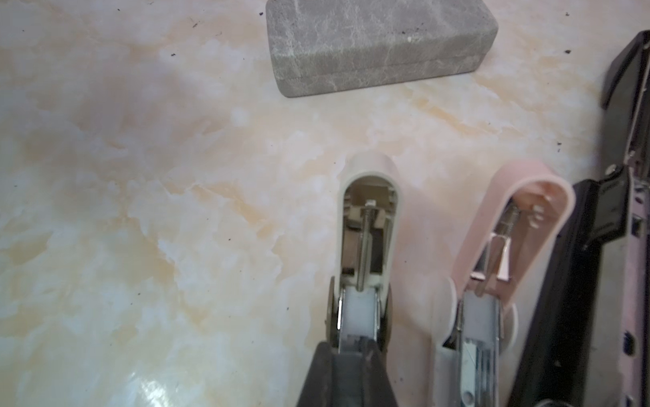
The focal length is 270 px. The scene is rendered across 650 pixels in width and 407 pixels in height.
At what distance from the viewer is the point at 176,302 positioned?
0.142 metres

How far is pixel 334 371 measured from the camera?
0.274ft

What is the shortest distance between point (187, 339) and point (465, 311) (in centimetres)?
12.8

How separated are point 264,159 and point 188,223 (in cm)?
5.7

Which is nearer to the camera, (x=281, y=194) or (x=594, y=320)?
(x=594, y=320)

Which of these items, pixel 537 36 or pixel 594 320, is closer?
pixel 594 320

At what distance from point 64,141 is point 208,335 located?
0.165 meters

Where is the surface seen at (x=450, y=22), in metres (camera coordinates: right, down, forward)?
(0.087, -0.117, 0.180)

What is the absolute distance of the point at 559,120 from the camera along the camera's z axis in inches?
7.14

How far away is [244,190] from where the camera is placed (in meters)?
0.169

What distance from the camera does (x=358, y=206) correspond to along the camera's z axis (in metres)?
0.091

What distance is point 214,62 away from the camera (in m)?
0.225

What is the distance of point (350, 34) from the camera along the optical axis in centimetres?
17.8

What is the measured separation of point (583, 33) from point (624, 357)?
10.40 inches

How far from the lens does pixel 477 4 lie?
0.188 metres

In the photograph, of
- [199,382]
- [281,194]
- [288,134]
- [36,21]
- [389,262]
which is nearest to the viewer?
[389,262]

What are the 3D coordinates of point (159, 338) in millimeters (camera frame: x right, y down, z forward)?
(-78, 60, 135)

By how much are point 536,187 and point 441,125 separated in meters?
0.113

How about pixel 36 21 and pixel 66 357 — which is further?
pixel 36 21

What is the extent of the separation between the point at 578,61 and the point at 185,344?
0.335m

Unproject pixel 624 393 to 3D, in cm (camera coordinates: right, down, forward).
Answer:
(10.5, 6.2, 8.7)

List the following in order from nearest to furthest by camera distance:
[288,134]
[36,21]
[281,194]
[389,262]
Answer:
[389,262] → [281,194] → [288,134] → [36,21]

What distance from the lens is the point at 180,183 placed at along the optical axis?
174mm
